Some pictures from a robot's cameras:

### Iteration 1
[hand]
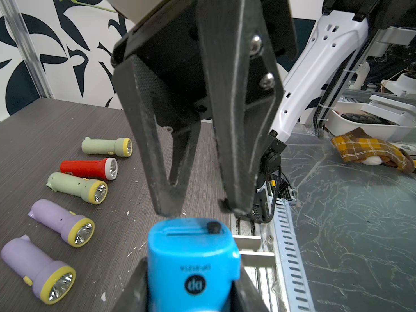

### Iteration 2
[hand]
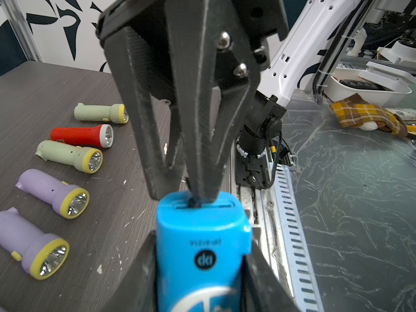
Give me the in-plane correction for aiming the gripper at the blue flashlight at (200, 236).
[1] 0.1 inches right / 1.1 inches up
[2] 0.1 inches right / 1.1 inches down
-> 1
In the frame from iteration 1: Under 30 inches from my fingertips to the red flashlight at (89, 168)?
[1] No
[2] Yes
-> 2
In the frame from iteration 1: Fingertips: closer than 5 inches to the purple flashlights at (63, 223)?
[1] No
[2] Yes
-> 1
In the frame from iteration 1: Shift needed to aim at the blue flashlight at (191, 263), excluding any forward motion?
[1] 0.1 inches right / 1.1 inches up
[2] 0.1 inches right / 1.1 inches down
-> 1
